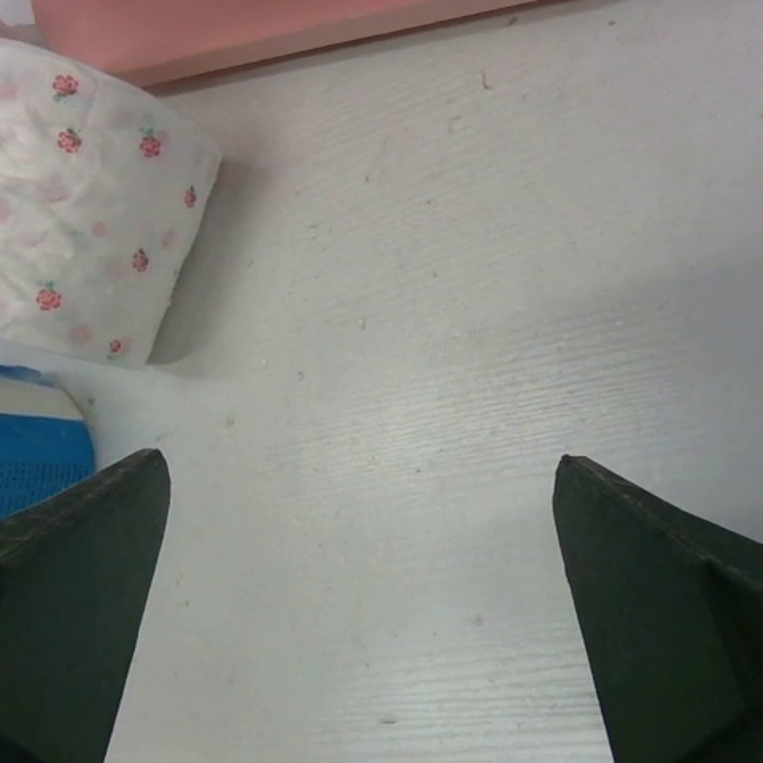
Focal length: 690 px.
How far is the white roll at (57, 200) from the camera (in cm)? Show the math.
Physical span ≈ 11.1 cm
Endpoints: (4, 335), (107, 75)
Apparent span = √((107 − 4)² + (335 − 75)²) = 280 px
Depth = focal length × physical span / apparent span = 690 × 11.1 / 280 = 27.4 cm
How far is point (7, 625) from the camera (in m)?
0.083
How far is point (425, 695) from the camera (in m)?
0.274
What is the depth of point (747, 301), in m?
0.243
